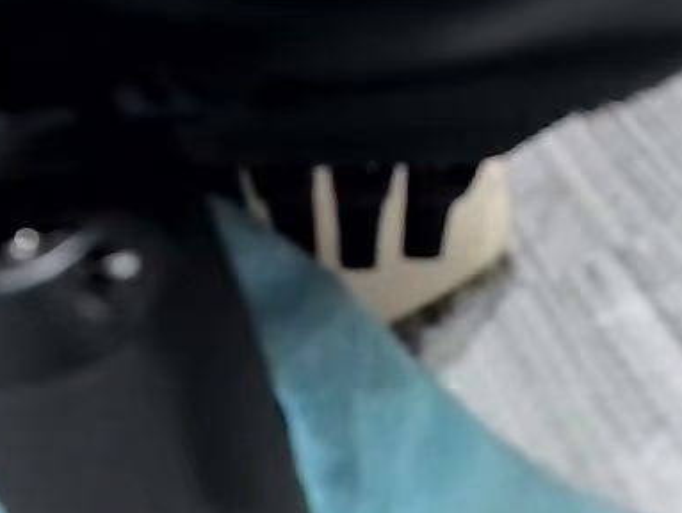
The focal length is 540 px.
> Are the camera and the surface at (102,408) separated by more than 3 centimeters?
yes
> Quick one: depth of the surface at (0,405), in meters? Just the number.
0.068
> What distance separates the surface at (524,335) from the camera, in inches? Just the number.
16.3
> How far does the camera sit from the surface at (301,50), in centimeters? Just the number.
5.3
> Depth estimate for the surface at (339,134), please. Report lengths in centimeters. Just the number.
6.7
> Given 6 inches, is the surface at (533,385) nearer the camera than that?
no
